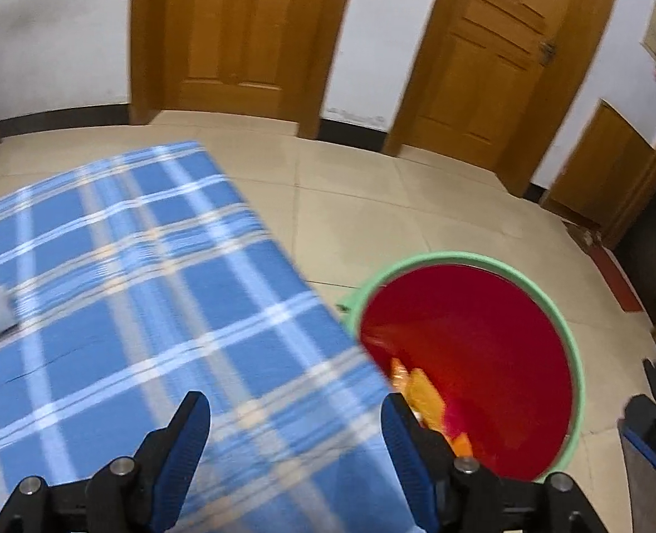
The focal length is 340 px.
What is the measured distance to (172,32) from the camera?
1.339 m

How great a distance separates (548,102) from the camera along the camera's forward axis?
154.8cm

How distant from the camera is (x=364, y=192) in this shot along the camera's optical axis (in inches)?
55.54

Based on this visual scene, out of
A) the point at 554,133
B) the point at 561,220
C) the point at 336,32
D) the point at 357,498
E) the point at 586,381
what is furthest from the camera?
the point at 561,220

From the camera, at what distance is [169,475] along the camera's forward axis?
67 mm

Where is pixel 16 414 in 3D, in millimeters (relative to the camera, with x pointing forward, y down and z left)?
(116, 75, 171)

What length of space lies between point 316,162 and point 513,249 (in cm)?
99.6

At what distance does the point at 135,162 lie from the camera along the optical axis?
295 mm

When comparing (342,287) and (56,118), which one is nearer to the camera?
(342,287)

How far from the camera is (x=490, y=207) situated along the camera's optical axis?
1.680 m

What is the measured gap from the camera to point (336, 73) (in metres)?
1.430

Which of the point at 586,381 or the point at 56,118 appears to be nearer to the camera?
the point at 586,381

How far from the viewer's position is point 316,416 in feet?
0.544

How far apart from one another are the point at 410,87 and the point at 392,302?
1.505m

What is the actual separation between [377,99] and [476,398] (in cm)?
150.6

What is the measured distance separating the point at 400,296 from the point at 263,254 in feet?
0.528

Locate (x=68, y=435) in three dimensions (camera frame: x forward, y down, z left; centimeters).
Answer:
(12.1, 8.2, 13.2)
